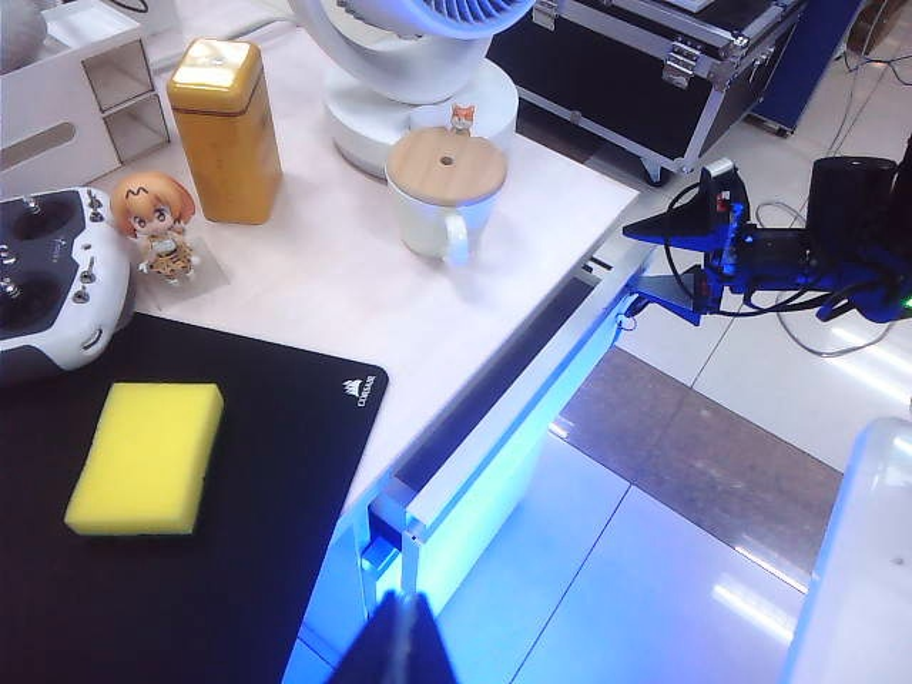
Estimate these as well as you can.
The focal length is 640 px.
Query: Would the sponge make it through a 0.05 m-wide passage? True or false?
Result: False.
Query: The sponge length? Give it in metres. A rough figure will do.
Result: 0.10 m.
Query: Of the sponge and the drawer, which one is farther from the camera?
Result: The drawer.
